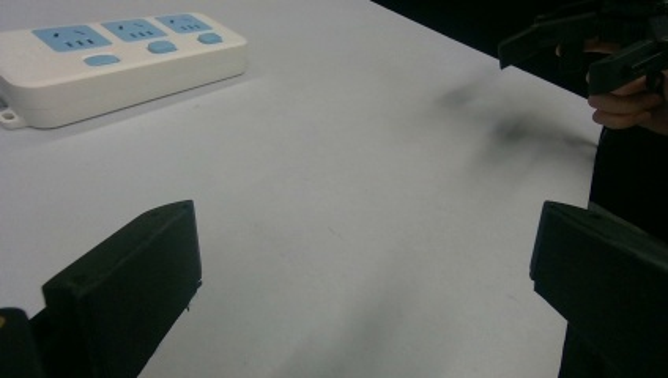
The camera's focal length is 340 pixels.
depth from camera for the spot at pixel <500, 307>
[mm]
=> I'd estimate 192mm.
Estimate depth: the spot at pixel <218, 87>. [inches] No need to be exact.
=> It's roughly 11in from the lens.
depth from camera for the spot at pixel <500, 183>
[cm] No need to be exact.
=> It's roughly 28cm from the lens.
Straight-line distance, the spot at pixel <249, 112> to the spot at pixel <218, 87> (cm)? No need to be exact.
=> Close to 4cm.
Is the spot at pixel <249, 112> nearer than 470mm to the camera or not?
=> yes
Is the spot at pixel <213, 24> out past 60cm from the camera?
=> no
